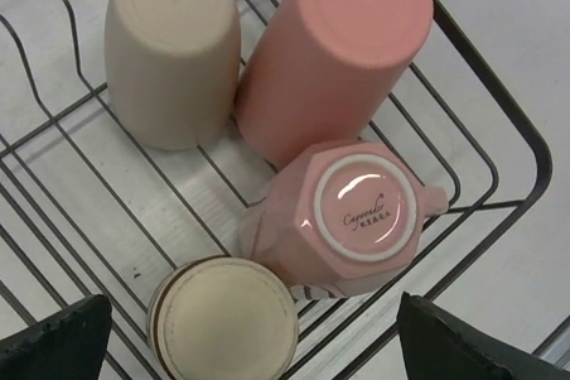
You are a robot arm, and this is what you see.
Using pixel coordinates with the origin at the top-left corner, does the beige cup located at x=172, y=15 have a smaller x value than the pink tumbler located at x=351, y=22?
Yes
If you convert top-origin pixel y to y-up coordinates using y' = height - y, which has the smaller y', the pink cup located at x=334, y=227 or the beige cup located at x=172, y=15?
The pink cup
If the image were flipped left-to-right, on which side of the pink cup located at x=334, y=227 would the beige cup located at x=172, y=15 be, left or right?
Right
